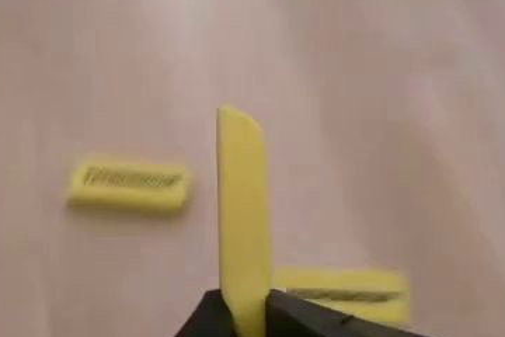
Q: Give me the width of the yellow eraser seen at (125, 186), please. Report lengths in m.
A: 0.021 meters
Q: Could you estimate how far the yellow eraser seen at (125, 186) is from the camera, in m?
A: 0.200 meters
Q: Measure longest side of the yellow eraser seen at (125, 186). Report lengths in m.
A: 0.053 meters
